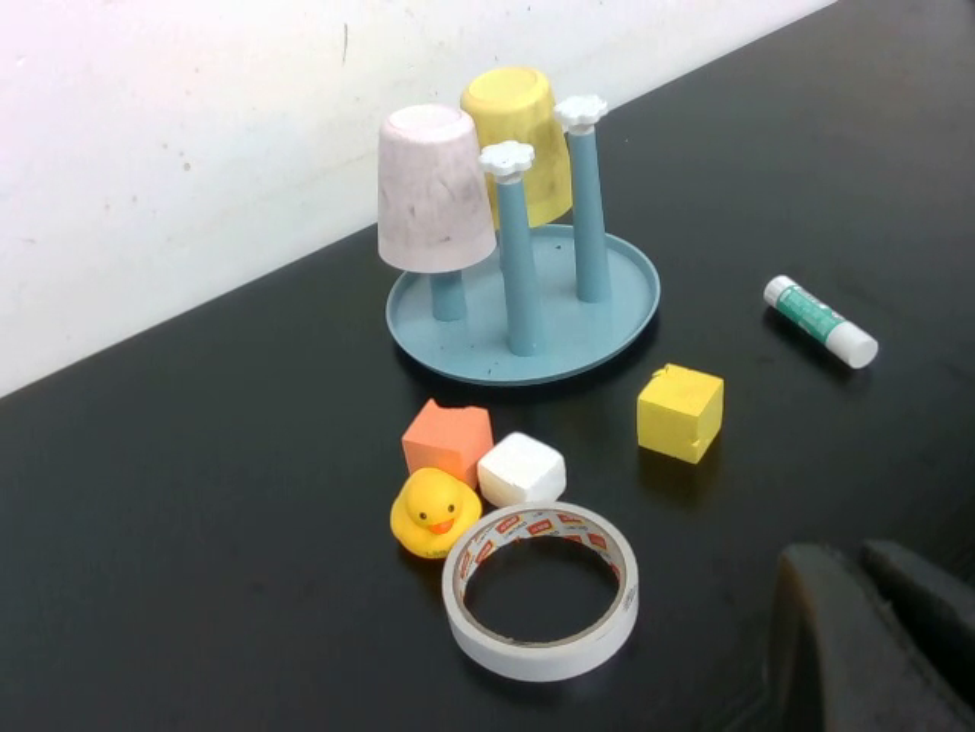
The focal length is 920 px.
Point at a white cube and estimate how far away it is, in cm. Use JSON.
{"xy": [523, 471], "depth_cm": 48.4}
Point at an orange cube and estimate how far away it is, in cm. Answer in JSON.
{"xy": [448, 441], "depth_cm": 49.7}
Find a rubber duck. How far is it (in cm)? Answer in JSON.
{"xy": [434, 507], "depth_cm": 46.7}
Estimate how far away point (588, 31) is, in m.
0.881
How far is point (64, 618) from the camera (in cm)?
47.2
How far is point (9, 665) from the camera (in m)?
0.451
